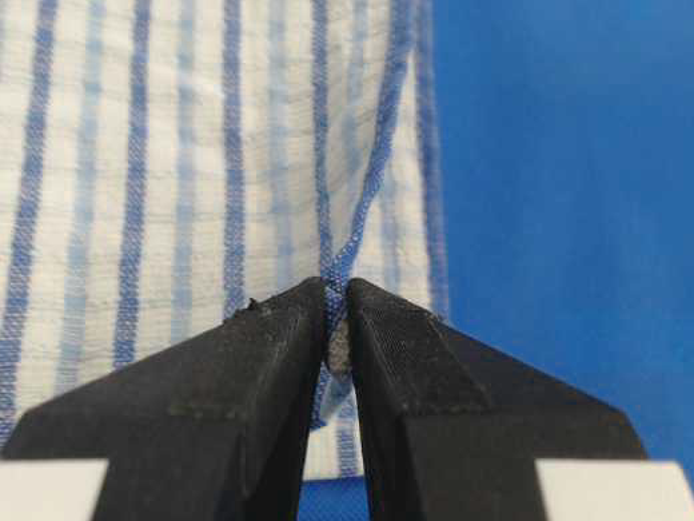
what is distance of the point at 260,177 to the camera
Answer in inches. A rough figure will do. Its depth is about 10 inches.
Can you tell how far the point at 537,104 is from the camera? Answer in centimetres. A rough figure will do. Approximately 28 centimetres.
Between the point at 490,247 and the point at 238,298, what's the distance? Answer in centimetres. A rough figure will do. Around 8 centimetres.
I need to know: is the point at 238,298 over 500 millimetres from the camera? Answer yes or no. No
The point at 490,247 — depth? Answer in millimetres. About 251 millimetres from the camera.
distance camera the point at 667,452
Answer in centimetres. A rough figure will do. I'd estimate 24 centimetres.
